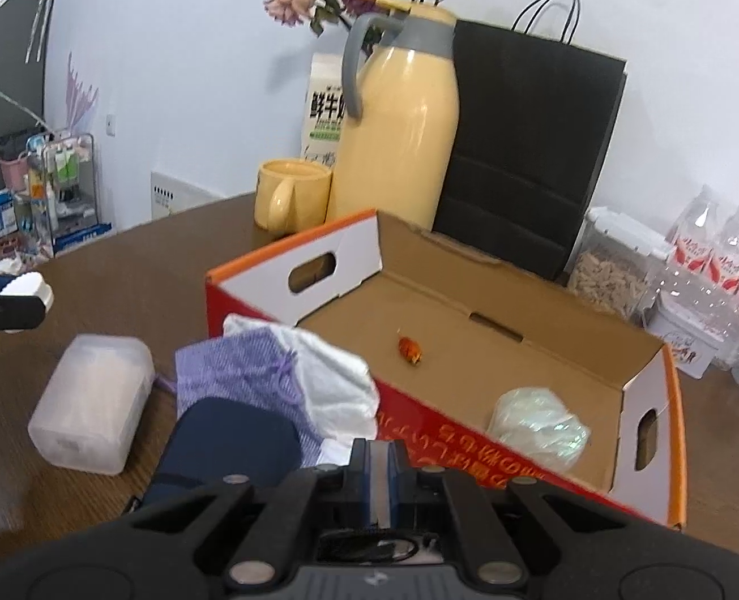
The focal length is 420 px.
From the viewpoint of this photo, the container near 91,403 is 0.20 meters away.
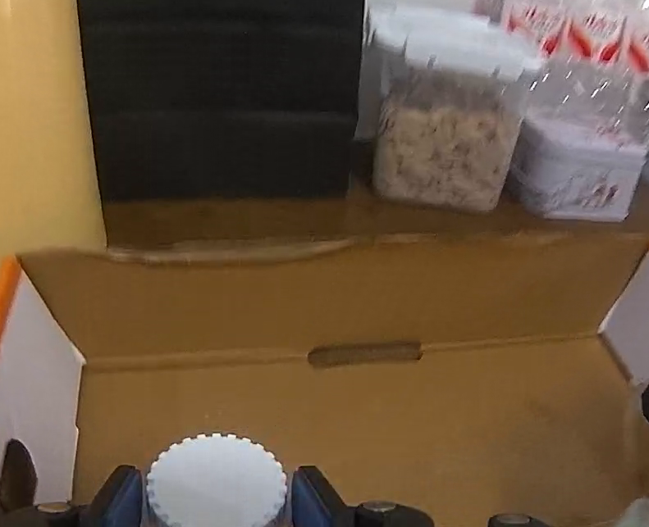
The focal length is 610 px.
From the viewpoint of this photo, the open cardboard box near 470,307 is 0.31 meters away.
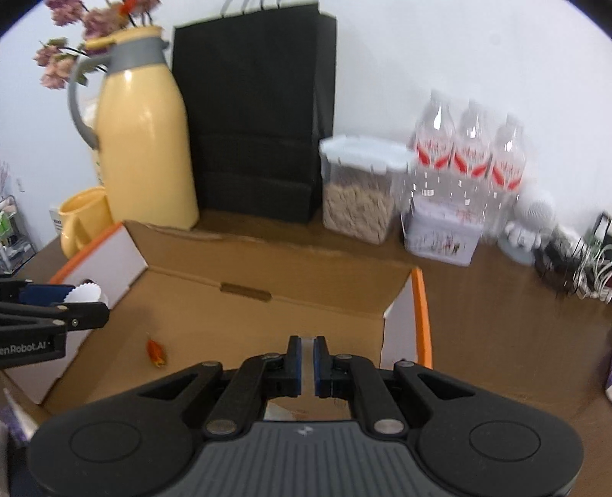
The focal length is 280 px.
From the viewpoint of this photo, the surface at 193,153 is 0.41 meters away.
